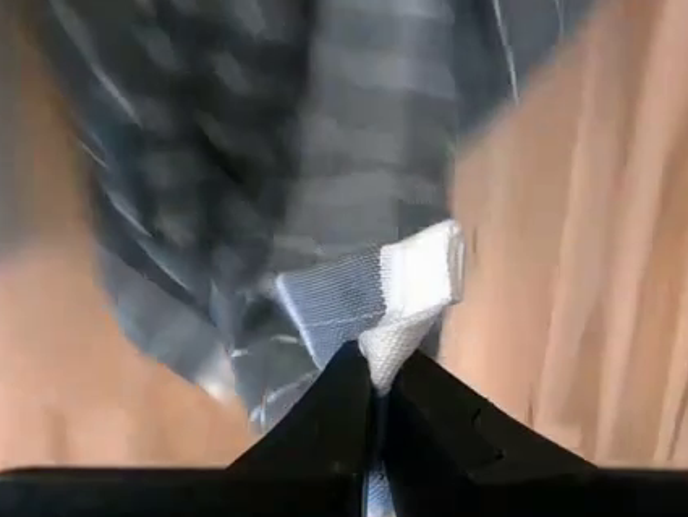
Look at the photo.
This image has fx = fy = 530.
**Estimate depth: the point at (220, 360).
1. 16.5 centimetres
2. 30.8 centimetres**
2

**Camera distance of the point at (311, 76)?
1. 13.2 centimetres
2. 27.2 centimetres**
2

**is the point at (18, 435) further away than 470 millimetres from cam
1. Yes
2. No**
2

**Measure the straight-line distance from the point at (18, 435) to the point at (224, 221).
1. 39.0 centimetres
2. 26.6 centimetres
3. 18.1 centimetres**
3

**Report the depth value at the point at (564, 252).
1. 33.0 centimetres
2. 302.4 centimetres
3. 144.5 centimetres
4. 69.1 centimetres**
1

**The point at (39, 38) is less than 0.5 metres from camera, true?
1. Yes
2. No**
1

